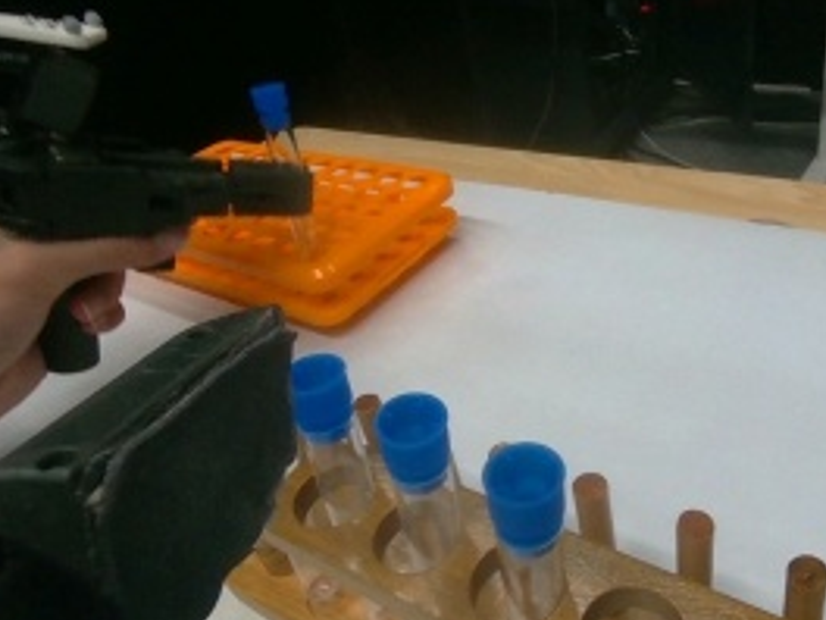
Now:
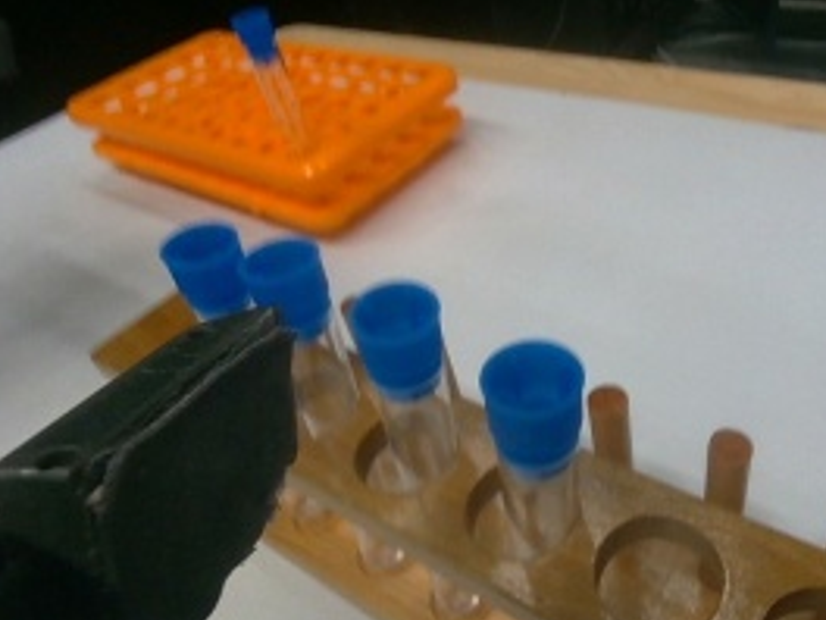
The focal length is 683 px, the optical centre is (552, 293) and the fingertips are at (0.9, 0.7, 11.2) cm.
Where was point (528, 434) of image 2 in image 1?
[521, 520]
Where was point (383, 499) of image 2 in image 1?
[397, 578]
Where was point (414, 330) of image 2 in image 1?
[426, 434]
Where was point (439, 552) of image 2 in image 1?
out of view
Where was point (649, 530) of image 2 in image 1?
[626, 600]
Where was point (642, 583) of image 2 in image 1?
out of view
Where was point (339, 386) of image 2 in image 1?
[357, 478]
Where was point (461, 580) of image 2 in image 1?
out of view
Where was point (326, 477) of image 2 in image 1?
[345, 559]
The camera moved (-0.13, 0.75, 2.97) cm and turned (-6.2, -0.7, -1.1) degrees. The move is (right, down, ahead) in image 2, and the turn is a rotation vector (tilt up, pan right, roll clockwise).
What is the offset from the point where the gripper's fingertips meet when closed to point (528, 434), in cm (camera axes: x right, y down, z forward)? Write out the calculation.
In image 1: (521, 520)
Lens distortion: small
Corrected for the turn = (521, 520) rotated by (6.2, 0.7, 1.1) degrees = (527, 440)
Shift in y = 440 - 434 = 6 px, too small to triangulate
Estimated depth ≈ 10.3 cm
Right of the camera = (x - centre x) · depth / focal length = (528 - 552) · 10.3 / 683 = -0.4 cm
Down from the camera = (y - centre y) · depth / focal length = (434 - 293) · 10.3 / 683 = 2.1 cm
From the fingertips = (right, down, depth) - fingertips = (-0.4, 2.1, 10.3) - (0.9, 0.7, 11.2) = (-1.3, 1.4, -0.9) cm
If I closed now, would that point be between the fingertips? maybe
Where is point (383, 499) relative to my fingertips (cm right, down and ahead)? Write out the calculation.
In image 1: (397, 578)
Lens distortion: small
Corrected for the turn = (397, 578) rotated by (6.2, 0.7, 1.1) degrees = (407, 491)
Shift in x = 407 - 383 = 24 px
Pixels from centre = 407 - 552 = -145 px
Depth = (focal length · move right - pixels from centre · move ahead) / shift = (683 · (-0.13) - (-145) · 2.97) / 24 = (-88.79 - (-430.65)) / 24 = 341.86 / 24 = 14.2 cm
Right of the camera = (x - centre x) · depth / focal length = (383 - 552) · 14.2 / 683 = -3.5 cm
Down from the camera = (y - centre y) · depth / focal length = (499 - 293) · 14.2 / 683 = 4.3 cm
From the fingertips = (right, down, depth) - fingertips = (-3.5, 4.3, 14.2) - (0.9, 0.7, 11.2) = (-4.4, 3.6, 3.0) cm
If I closed now, would that point be between the fingertips? no
